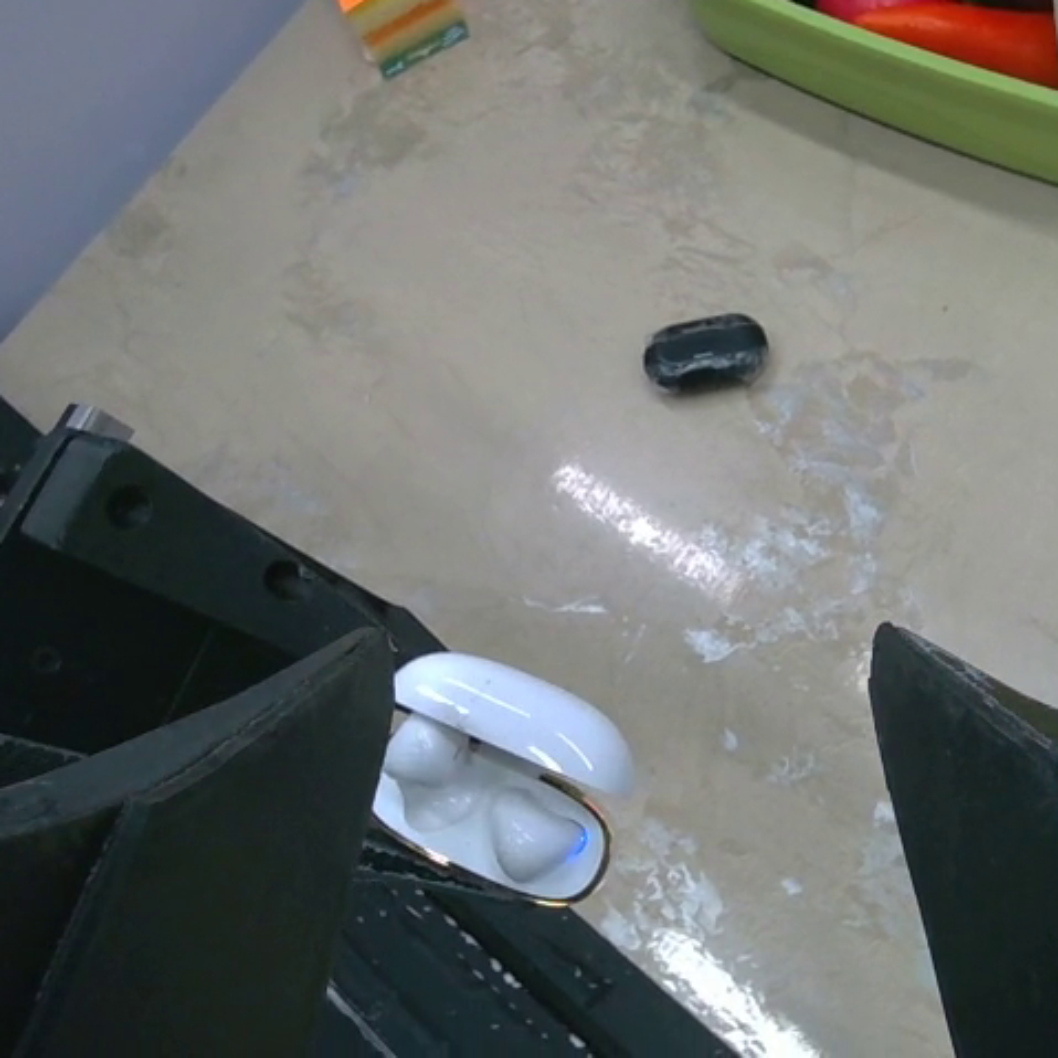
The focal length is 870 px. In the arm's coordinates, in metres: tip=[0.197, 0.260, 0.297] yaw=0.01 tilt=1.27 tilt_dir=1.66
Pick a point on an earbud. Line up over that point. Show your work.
Earbud: pixel (533, 838)
Where the gripper would land: (771, 798)
Gap right in the picture: about -0.023 m
Gap up in the picture: about -0.030 m
Picture right, in the arm's axes = (cos(yaw), sin(yaw)) = (cos(0.01), sin(0.01)) = (1.000, 0.010)
Picture up, in the arm's axes = (-sin(yaw), cos(yaw)) = (-0.010, 1.000)
Move = gap right * picture right + gap up * picture up = -0.023 * (1.000, 0.010) + (-0.030) * (-0.010, 1.000) = (-0.023, -0.030) m
New position = tip + move = (0.197, 0.260) + (-0.023, -0.030) = (0.174, 0.230) m
Distance to move = sqrt((-0.023)^2 + (-0.030)^2) = 0.038 m
Lined up before the move (within 0.02 m)? 0.038 >= 0.02, so no
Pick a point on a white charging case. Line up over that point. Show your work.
White charging case: pixel (517, 747)
Where the gripper would land: (771, 798)
Gap right in the picture: about -0.023 m
Gap up in the picture: about -0.015 m (measured in the arm's xy plane; from this camera angle, the point appears above the landing spot)
Picture right, in the arm's axes = (cos(yaw), sin(yaw)) = (cos(0.01), sin(0.01)) = (1.000, 0.010)
Picture up, in the arm's axes = (-sin(yaw), cos(yaw)) = (-0.010, 1.000)
Move = gap right * picture right + gap up * picture up = -0.023 * (1.000, 0.010) + (-0.015) * (-0.010, 1.000) = (-0.023, -0.015) m
New position = tip + move = (0.197, 0.260) + (-0.023, -0.015) = (0.174, 0.245) m
Distance to move = sqrt((-0.023)^2 + (-0.015)^2) = 0.027 m
Lined up before the move (within 0.02 m)? 0.027 >= 0.02, so no
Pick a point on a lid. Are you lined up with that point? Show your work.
Lid: pixel (493, 703)
Where the gripper would land: (771, 798)
Gap right in the picture: about -0.028 m
Gap up in the picture: about -0.007 m (measured in the arm's xy plane; from this camera angle, the point appears above the landing spot)
Picture right, in the arm's axes = (cos(yaw), sin(yaw)) = (cos(0.01), sin(0.01)) = (1.000, 0.010)
Picture up, in the arm's axes = (-sin(yaw), cos(yaw)) = (-0.010, 1.000)
Move = gap right * picture right + gap up * picture up = -0.028 * (1.000, 0.010) + (-0.007) * (-0.010, 1.000) = (-0.028, -0.007) m
New position = tip + move = (0.197, 0.260) + (-0.028, -0.007) = (0.169, 0.253) m
Distance to move = sqrt((-0.028)^2 + (-0.007)^2) = 0.029 m
Lined up (within 0.02 m)? 0.029 >= 0.02, so no
